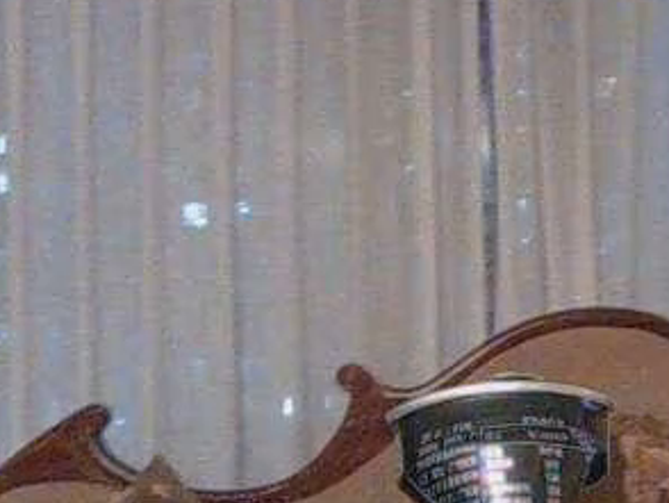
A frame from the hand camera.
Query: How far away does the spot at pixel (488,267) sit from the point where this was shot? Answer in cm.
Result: 250.8
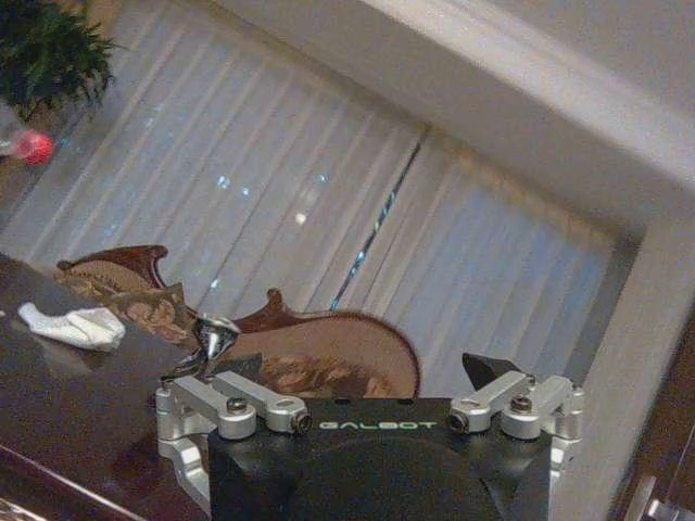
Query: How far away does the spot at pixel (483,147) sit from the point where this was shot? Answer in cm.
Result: 256.5
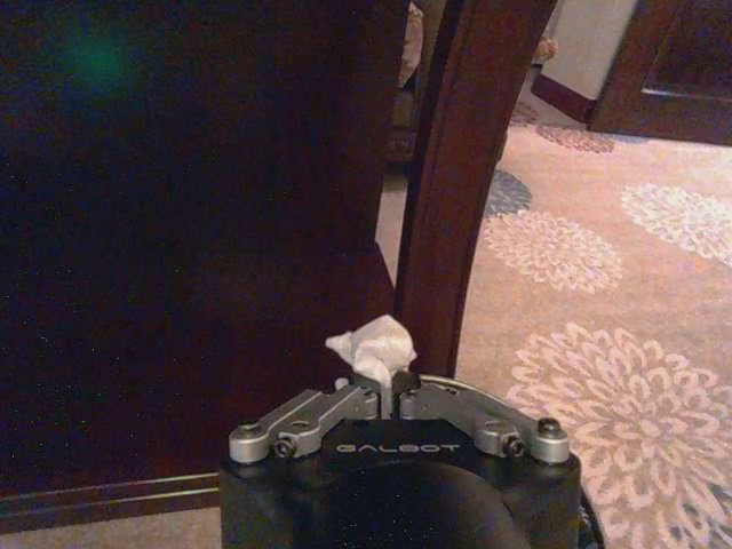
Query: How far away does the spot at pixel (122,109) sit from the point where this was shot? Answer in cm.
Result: 62.9
